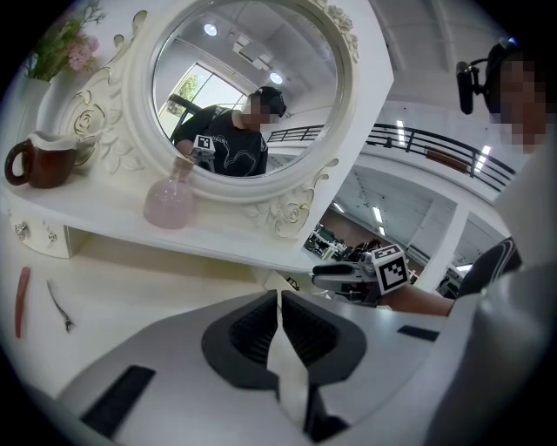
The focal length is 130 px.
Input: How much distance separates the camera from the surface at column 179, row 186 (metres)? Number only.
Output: 0.170
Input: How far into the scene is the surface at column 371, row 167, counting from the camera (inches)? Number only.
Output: 81.0
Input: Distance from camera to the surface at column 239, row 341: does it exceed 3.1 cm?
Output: Yes.
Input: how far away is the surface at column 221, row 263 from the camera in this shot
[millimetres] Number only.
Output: 311
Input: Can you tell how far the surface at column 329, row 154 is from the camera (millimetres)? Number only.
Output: 345
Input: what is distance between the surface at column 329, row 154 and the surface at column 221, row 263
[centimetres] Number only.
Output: 42.5
